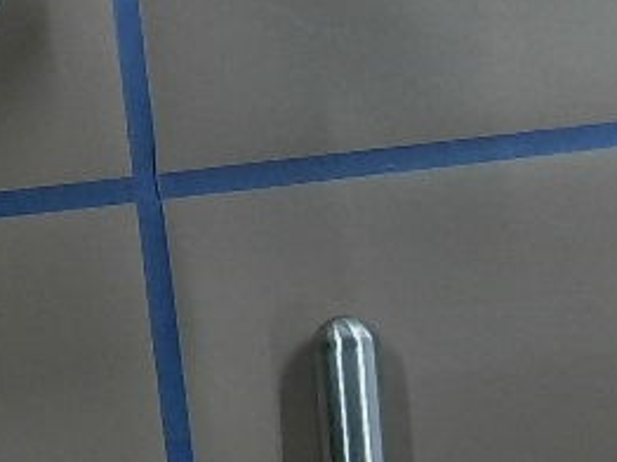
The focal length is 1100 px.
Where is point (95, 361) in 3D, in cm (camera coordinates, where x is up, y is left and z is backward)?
(-4.8, 7.8, -39.5)

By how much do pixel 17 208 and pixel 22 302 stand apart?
0.115 ft

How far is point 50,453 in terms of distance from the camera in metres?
0.39

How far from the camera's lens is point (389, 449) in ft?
1.35

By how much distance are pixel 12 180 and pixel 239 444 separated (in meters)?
0.13

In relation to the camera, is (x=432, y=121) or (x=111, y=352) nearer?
(x=111, y=352)

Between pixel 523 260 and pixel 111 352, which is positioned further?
pixel 523 260

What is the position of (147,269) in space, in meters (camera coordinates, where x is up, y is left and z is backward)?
(-0.014, 0.059, -0.402)

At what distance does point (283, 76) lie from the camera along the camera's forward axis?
418 mm

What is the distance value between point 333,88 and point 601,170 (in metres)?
0.11

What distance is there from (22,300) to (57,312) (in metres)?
0.01

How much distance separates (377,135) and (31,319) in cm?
14.7

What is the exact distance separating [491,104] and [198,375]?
0.15 meters

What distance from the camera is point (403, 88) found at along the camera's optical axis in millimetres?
426

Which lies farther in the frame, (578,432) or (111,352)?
(578,432)

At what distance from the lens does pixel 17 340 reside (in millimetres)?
390

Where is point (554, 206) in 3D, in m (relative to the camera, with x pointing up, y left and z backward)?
(0.009, -0.091, -0.432)

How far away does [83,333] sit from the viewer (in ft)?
1.30

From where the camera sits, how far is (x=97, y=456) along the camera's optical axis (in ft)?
1.28

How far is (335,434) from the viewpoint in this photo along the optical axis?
393 mm

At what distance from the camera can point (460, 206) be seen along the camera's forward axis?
0.43m
